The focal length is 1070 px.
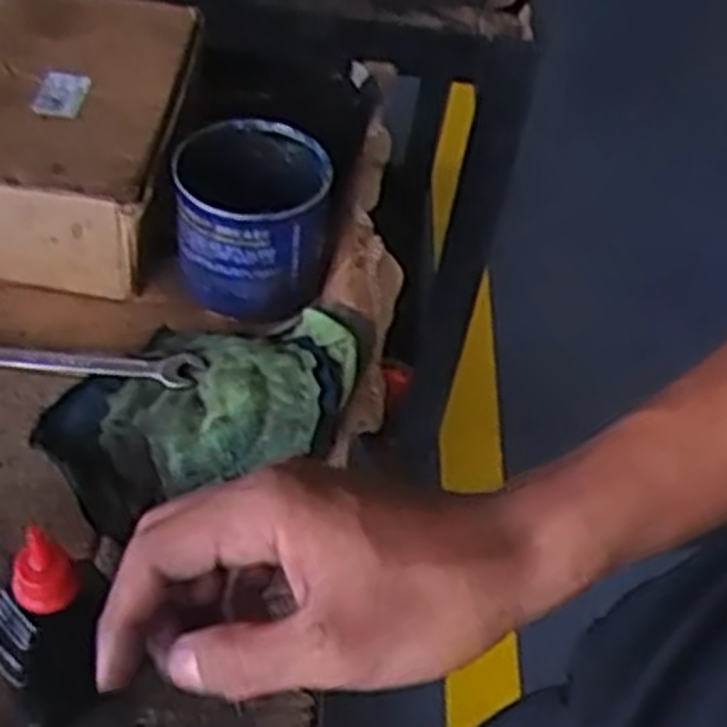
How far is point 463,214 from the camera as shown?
1.149 m

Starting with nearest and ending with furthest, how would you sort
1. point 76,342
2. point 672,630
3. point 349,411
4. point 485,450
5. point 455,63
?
point 672,630 → point 349,411 → point 76,342 → point 455,63 → point 485,450

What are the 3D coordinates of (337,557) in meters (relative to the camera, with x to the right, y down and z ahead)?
(-0.009, 0.064, 0.350)

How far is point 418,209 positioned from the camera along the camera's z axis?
1099 millimetres

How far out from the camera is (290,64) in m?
0.876

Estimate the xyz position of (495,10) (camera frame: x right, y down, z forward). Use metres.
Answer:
(0.128, -0.342, 1.053)

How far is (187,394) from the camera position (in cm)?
63.6

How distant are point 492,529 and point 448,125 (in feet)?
2.321

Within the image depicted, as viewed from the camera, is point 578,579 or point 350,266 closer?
point 578,579

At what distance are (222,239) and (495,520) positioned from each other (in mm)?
356

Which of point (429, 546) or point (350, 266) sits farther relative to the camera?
point (350, 266)

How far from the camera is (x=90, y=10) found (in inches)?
31.94

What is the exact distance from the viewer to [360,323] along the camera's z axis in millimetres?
679

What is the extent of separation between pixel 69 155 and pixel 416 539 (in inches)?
17.94

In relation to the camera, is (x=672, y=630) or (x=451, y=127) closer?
(x=672, y=630)

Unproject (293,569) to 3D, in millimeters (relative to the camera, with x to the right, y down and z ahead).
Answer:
(-23, 69, 357)

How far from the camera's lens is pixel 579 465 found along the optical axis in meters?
0.377

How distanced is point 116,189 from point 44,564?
31.0 cm

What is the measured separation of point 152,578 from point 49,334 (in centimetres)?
38.0

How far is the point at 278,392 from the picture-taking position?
24.53 inches

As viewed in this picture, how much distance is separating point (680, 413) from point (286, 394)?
284 millimetres

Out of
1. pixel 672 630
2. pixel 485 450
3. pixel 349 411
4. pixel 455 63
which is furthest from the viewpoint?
pixel 485 450

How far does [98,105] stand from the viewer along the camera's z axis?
0.757 meters
